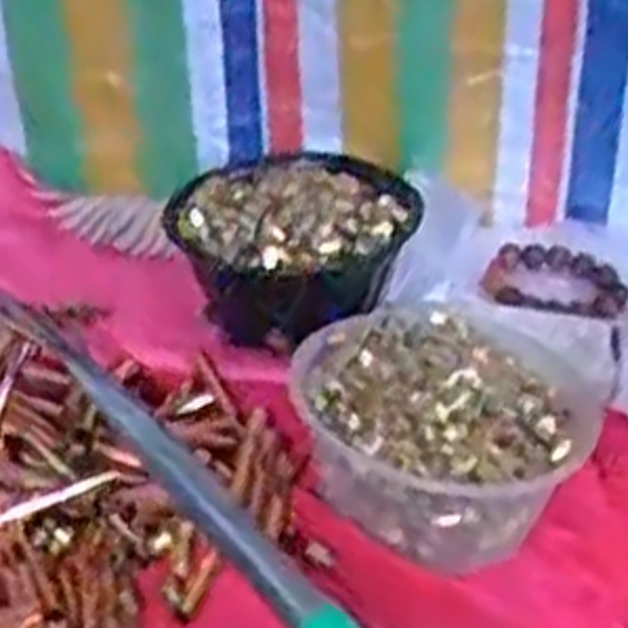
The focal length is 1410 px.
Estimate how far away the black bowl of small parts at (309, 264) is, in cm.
92.7
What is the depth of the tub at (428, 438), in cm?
77.9
